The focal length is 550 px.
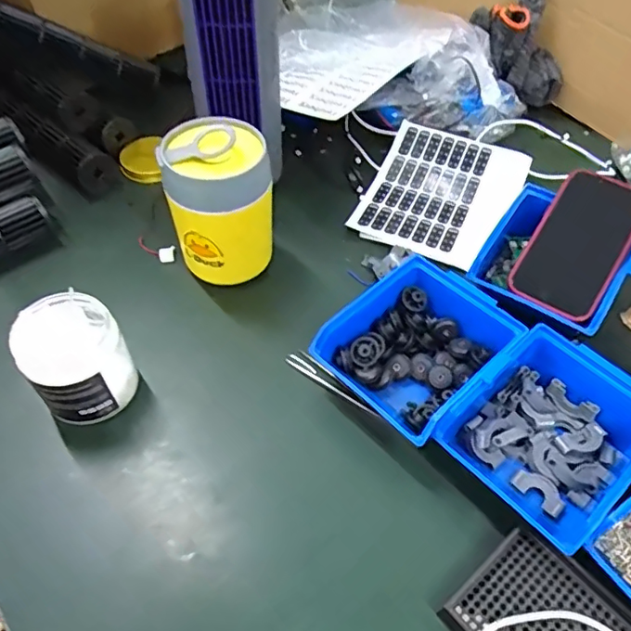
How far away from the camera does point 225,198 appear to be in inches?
18.11

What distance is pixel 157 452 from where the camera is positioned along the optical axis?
1.435 feet

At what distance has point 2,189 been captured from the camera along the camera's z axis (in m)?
0.54

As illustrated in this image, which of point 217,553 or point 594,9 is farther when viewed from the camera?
point 594,9

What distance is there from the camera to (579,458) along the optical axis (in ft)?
1.37

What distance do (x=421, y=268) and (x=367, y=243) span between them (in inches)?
5.05

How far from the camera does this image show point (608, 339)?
1.647 ft

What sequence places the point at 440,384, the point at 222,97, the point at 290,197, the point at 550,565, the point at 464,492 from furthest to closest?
the point at 290,197 → the point at 222,97 → the point at 440,384 → the point at 464,492 → the point at 550,565

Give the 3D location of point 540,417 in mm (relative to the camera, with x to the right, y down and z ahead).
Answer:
(179, 81, 435)

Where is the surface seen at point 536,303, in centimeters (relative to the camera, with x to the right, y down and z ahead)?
(19.3, -1.0, 47.9)

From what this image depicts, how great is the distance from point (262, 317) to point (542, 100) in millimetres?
479

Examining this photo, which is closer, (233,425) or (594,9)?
(233,425)

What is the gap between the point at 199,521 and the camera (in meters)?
0.40

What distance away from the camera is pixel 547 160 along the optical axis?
2.358ft

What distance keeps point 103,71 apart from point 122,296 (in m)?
0.39

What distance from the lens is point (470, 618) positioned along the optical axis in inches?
13.75

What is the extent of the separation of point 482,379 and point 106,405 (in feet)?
0.96

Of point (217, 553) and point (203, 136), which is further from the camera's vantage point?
point (203, 136)

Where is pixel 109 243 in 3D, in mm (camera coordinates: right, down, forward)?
(-204, -71, 547)

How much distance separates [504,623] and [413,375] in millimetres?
194

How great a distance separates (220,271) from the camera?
530 millimetres

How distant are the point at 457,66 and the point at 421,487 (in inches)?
18.67

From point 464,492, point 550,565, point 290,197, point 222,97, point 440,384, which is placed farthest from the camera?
point 290,197
